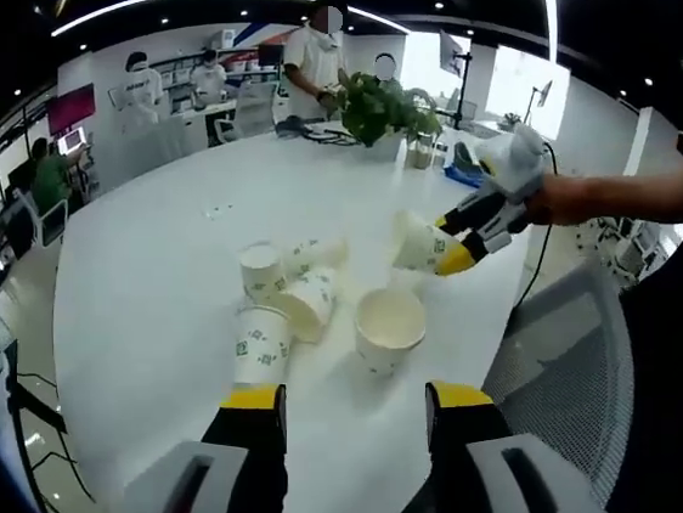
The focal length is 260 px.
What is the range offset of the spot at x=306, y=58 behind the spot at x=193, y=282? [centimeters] 94.0 cm
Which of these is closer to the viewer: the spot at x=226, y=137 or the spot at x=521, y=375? the spot at x=521, y=375
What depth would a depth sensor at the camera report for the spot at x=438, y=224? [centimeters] 34.9 cm
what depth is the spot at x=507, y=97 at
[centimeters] 358.8 cm
